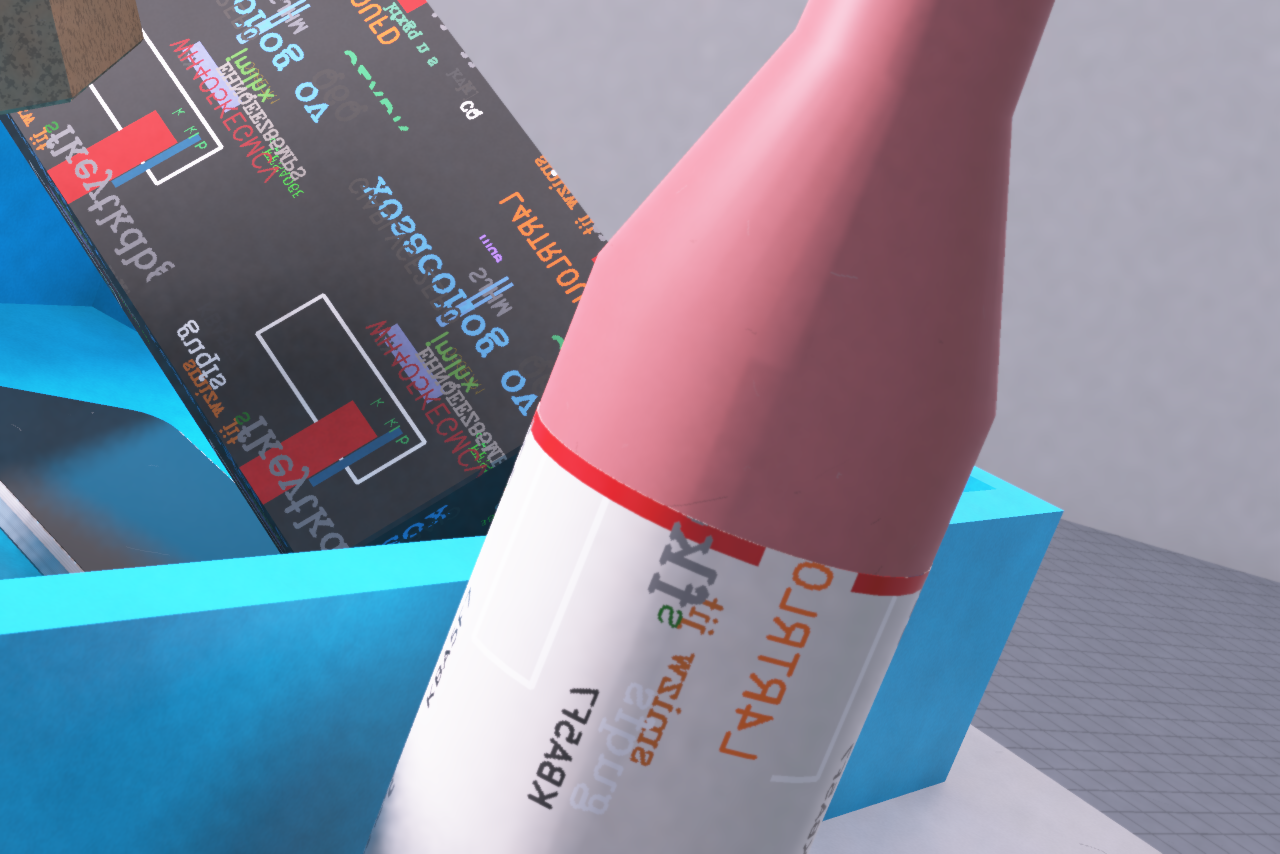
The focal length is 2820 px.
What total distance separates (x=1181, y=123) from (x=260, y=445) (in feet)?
12.818

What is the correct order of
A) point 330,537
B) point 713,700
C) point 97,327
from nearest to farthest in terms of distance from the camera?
point 713,700, point 330,537, point 97,327

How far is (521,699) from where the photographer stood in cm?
38.2

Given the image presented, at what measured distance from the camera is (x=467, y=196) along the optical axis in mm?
599

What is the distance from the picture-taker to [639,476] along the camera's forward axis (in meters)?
0.372

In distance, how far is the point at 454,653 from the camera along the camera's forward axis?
0.396 m

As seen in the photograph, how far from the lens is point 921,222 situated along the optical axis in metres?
0.370

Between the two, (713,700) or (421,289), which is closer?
(713,700)

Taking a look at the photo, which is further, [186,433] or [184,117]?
[186,433]

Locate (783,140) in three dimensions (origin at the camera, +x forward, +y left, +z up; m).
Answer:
(0.372, -0.019, 0.038)

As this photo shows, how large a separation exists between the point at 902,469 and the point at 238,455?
9.18 inches

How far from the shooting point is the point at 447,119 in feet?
1.995

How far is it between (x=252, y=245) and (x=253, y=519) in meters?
0.082

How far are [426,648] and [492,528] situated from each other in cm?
5.4

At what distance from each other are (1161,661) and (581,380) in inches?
140.00

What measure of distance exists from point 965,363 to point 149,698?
0.394ft

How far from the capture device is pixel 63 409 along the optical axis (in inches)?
26.69

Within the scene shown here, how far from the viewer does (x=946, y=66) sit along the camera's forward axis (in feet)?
1.215

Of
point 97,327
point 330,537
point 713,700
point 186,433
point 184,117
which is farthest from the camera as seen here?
point 97,327

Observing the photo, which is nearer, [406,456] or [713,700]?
[713,700]

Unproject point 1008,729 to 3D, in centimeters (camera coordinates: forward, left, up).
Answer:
(323.9, -42.4, -34.8)

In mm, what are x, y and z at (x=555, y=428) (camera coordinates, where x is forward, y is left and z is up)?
(385, 12, 0)

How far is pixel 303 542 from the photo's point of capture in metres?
0.565
